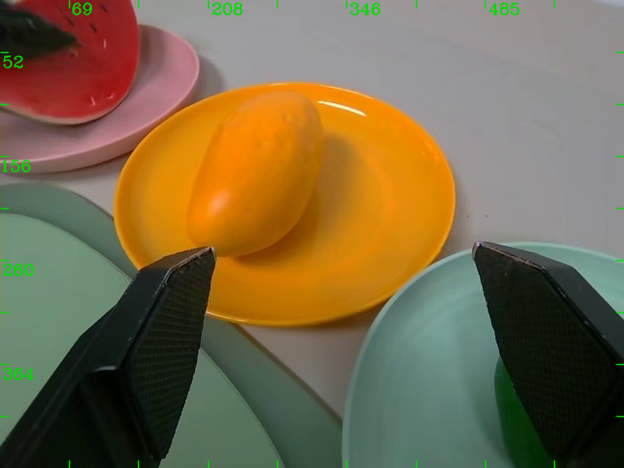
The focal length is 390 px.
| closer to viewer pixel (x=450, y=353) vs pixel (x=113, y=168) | pixel (x=450, y=353) |
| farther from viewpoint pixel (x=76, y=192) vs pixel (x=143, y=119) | pixel (x=143, y=119) |
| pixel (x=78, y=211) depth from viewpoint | 9.0in |
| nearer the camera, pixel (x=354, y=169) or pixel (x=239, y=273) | pixel (x=239, y=273) |
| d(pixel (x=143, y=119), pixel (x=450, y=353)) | 10.2in |
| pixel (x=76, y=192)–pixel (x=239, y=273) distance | 5.0in |
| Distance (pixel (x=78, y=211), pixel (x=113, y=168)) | 1.5in |
